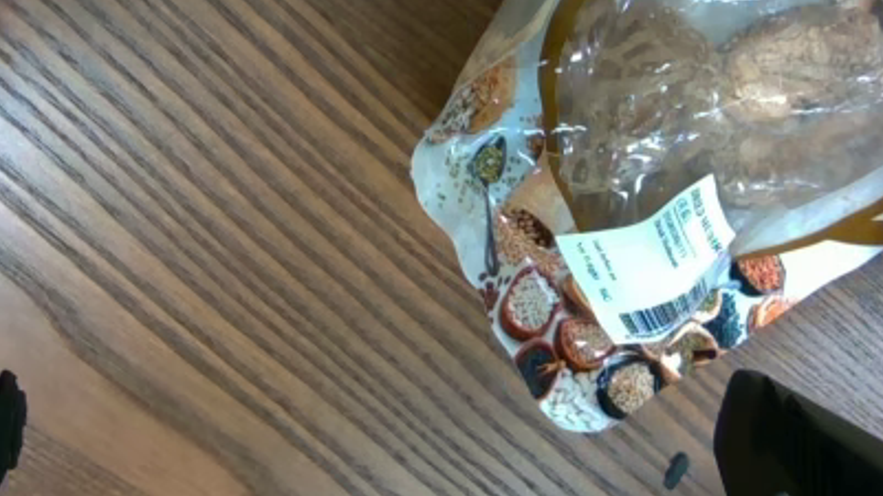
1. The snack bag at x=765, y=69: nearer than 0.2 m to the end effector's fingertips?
Yes
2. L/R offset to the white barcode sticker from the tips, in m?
Right by 0.067 m
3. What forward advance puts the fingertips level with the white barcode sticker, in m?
0.072 m
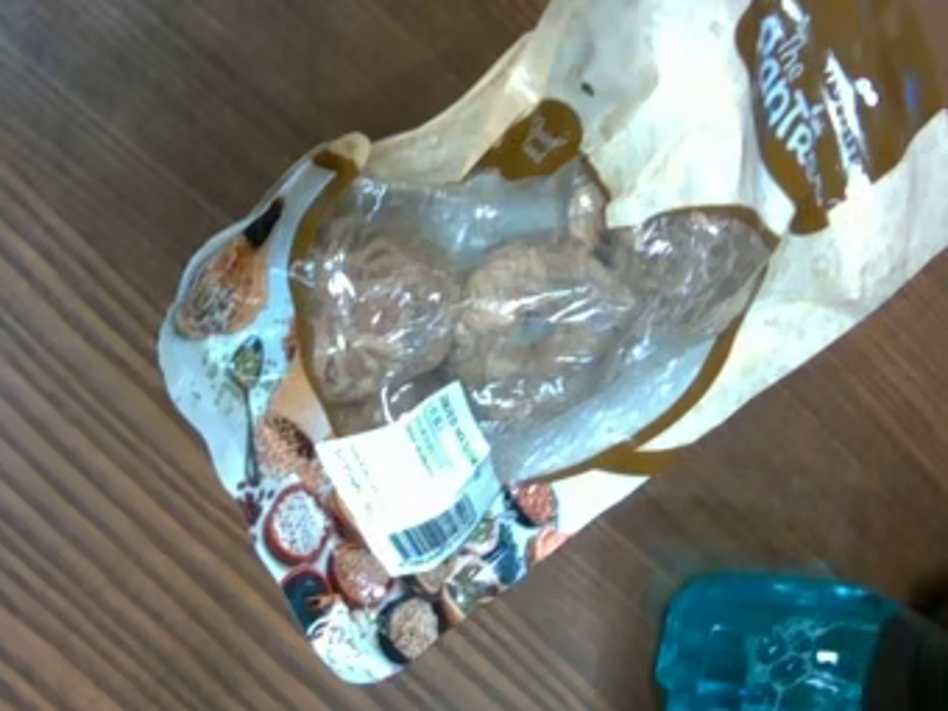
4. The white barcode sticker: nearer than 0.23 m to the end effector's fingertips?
Yes
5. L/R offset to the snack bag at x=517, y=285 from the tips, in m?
Right by 0.023 m
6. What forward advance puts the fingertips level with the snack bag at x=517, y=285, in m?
0.126 m
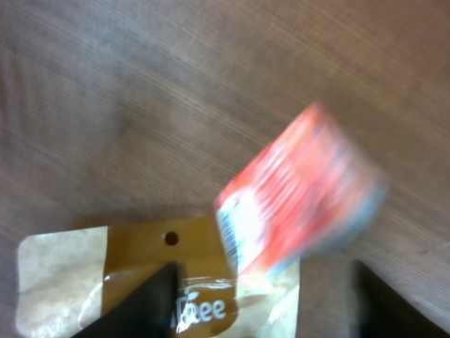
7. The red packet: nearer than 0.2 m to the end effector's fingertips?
Yes
